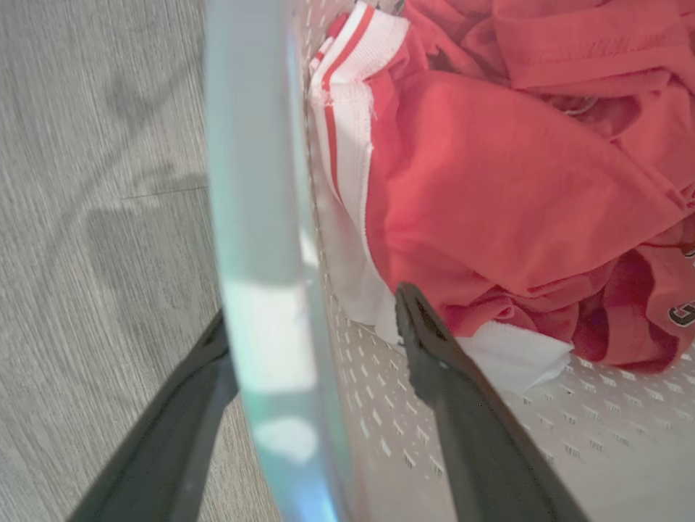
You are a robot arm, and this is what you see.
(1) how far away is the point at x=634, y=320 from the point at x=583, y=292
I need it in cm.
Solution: Roughly 3.2 cm in a straight line.
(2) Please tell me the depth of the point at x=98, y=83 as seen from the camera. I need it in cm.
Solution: The depth is 17.1 cm.
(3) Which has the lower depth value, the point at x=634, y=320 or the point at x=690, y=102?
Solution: The point at x=690, y=102, I think.
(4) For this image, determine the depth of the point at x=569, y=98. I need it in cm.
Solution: It's about 15.3 cm away.
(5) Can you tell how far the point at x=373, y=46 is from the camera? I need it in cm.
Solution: About 13.4 cm.
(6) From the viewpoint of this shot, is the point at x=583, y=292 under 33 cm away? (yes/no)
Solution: yes
